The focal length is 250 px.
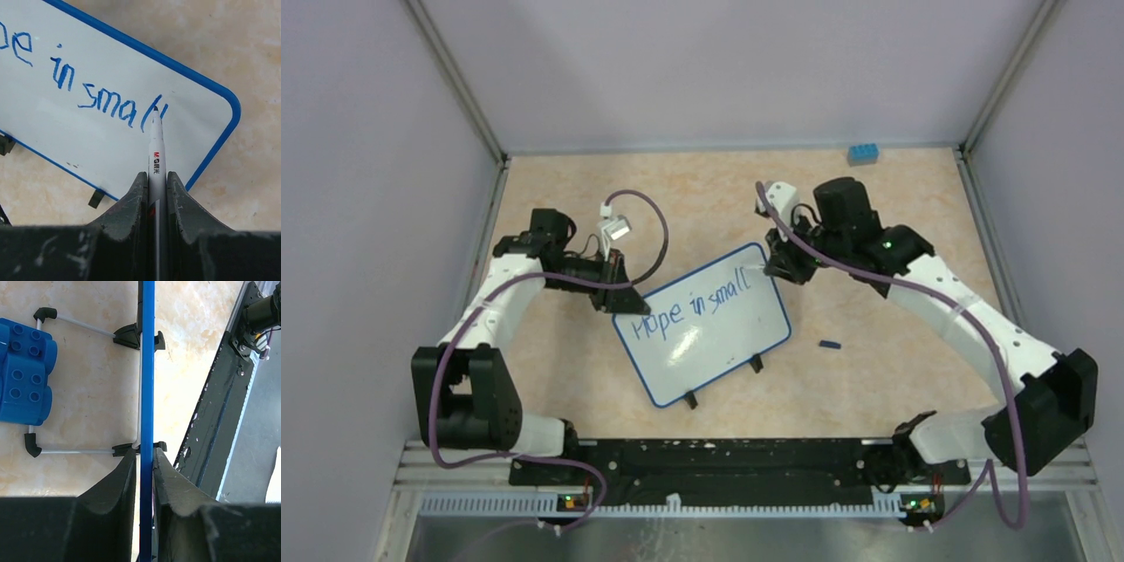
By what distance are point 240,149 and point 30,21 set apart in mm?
280

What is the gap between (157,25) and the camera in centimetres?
36.5

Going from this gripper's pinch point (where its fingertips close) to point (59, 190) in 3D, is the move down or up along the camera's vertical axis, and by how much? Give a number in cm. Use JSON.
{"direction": "down", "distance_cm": 4.9}

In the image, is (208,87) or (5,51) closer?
(208,87)

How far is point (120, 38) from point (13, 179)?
28.9cm

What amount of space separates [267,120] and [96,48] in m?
0.25

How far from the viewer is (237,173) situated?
33.5 cm

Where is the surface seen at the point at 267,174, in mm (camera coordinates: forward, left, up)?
(329, -174, -47)

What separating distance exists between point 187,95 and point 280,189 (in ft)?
0.76

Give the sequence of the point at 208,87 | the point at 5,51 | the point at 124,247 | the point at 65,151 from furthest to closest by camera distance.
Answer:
the point at 65,151
the point at 5,51
the point at 208,87
the point at 124,247

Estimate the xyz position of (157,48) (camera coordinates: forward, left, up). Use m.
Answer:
(0.362, -0.025, 0.131)

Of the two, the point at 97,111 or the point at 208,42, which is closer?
the point at 97,111

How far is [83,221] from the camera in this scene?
36.2 cm

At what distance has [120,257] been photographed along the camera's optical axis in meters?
0.04

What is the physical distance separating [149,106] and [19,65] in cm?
13.8

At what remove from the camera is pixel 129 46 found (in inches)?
7.25

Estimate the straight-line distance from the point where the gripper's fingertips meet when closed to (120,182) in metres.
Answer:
0.16

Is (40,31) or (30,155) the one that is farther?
(30,155)

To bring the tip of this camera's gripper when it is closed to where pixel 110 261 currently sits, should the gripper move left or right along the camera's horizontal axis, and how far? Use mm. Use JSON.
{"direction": "left", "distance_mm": 16}

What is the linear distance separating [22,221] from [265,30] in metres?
0.44

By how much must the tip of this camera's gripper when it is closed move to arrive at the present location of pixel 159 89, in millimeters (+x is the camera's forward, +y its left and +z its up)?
(46, -3, 60)

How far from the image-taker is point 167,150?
9.13 inches

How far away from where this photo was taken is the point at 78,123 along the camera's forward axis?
10.53 inches

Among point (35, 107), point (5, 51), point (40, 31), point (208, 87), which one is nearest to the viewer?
point (208, 87)

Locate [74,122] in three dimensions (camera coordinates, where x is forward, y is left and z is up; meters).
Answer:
(0.270, 0.067, 0.019)

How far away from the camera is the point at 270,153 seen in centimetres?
33.0

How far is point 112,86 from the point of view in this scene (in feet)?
0.70
